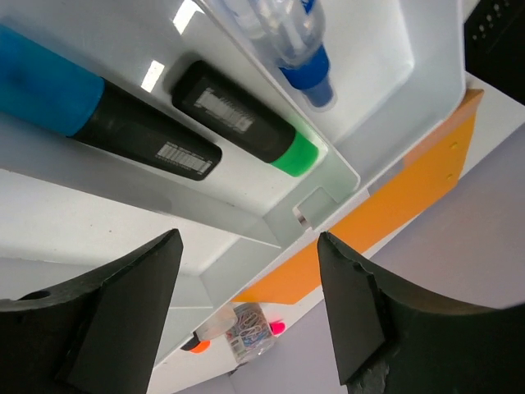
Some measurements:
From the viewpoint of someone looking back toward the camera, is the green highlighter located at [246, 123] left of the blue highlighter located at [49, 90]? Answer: yes
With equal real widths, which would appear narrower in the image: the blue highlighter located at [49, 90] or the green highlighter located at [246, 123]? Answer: the green highlighter
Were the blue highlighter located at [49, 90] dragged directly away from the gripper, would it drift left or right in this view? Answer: left
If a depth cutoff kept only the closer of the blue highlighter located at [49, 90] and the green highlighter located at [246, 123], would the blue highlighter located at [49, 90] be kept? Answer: yes
